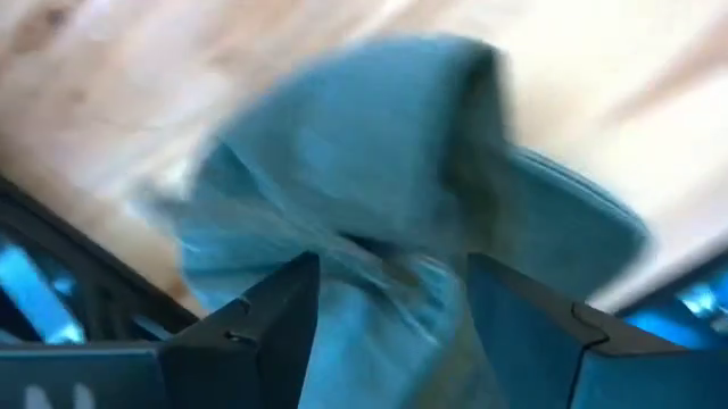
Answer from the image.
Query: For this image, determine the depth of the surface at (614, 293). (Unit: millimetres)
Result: 241 millimetres
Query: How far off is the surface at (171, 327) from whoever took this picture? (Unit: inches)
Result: 7.9 inches
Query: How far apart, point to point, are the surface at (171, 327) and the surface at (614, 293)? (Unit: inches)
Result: 10.8 inches
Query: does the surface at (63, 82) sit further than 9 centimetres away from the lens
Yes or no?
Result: yes
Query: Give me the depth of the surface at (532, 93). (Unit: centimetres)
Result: 17.9 centimetres
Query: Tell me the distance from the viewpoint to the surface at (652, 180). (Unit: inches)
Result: 8.2 inches
